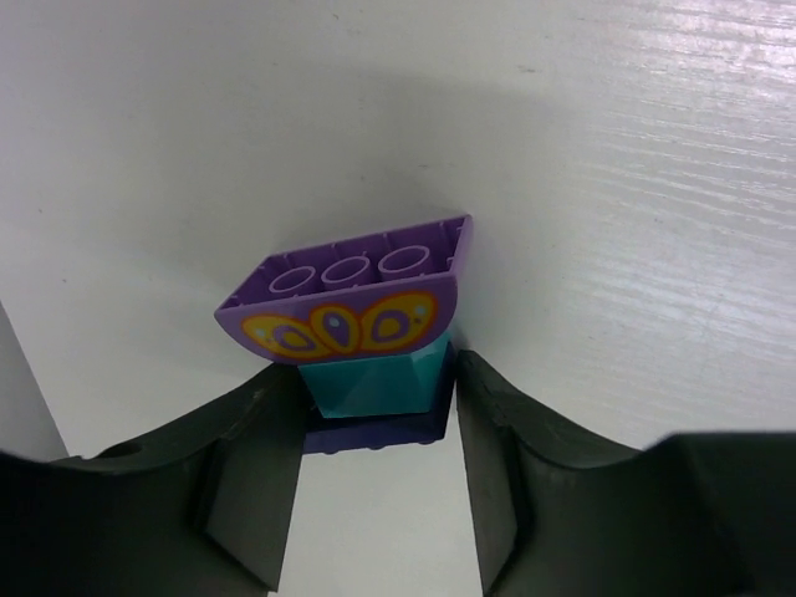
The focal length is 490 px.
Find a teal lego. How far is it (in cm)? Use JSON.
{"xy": [396, 384], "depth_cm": 12.0}
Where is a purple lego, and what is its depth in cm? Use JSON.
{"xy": [374, 295], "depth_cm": 10.3}
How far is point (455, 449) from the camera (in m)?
0.176
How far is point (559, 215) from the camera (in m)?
0.120
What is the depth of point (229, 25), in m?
0.114
